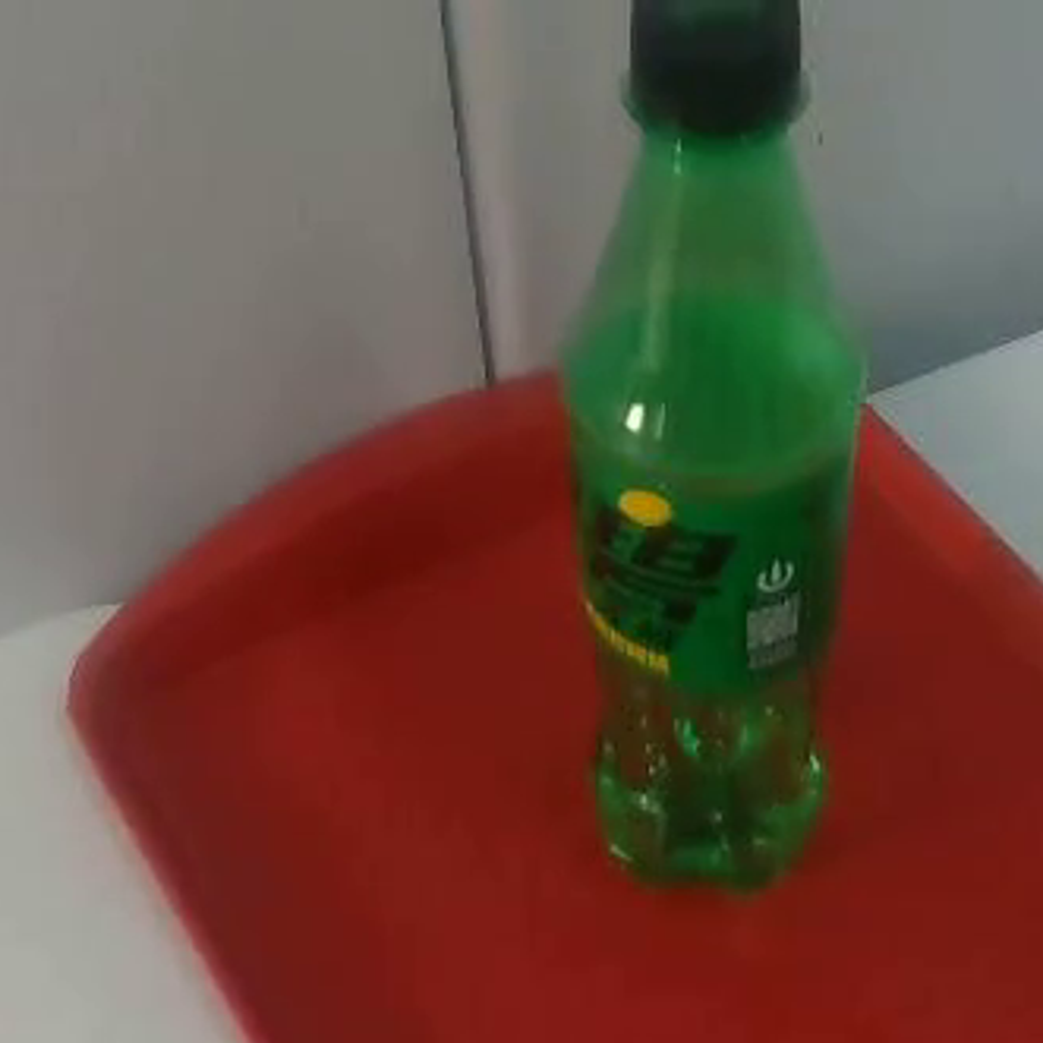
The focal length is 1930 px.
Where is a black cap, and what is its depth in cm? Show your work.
Position in the image: (716, 64)
Edges: (631, 67), (801, 67)
Apparent size = 801 - 631 = 170 px
Actual size ≈ 2.8 cm
Depth = focal length * actual size / apparent size = 1930 * 2.8 / 170 = 31.8 cm
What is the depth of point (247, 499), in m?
0.567
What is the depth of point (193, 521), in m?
0.564
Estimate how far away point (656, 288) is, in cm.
35.7
